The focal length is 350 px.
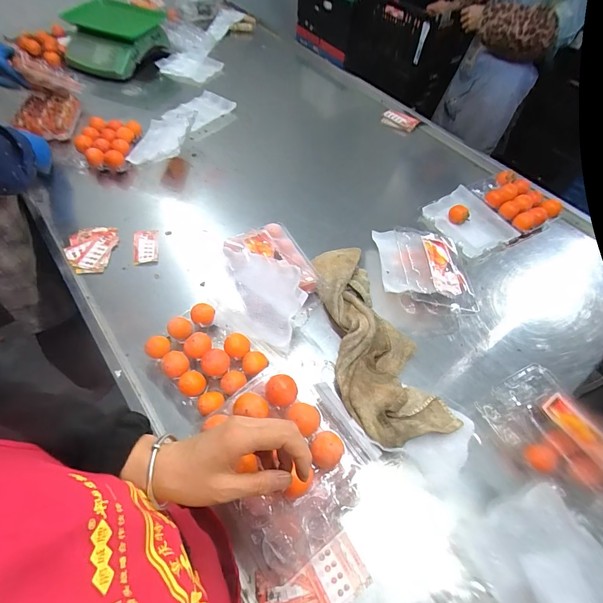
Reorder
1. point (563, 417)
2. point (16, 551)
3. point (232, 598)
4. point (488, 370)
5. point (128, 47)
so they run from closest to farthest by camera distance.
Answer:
point (16, 551)
point (232, 598)
point (563, 417)
point (488, 370)
point (128, 47)

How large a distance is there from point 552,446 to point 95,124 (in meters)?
1.23

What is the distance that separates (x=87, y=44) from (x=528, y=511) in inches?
62.36

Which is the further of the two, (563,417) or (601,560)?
(563,417)

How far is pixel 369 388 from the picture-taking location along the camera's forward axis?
567 millimetres

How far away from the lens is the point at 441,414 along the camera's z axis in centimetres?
58.5

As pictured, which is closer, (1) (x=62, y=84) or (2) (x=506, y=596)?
(2) (x=506, y=596)

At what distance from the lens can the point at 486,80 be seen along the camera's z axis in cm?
132.8

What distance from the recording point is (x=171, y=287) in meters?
0.70

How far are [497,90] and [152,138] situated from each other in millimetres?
1263

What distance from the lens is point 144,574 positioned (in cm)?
22.4

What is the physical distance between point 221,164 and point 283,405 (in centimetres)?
99.5

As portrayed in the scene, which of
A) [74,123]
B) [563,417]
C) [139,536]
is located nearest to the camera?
[139,536]

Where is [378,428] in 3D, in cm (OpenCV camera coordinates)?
(11.5, 19.2, 52.0)

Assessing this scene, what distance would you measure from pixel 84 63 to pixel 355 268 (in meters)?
1.16

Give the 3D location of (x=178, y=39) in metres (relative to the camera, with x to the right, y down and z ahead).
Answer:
(-0.416, -0.882, 1.165)

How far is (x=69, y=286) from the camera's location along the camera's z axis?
2.168 ft

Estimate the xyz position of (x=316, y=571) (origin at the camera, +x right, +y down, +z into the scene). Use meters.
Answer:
(0.020, 0.351, 0.449)

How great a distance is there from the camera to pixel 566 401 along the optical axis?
0.54 m

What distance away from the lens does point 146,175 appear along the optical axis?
870mm

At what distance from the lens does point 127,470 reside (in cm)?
30.0

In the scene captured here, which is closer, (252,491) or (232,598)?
(252,491)

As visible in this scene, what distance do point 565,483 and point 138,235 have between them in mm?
925
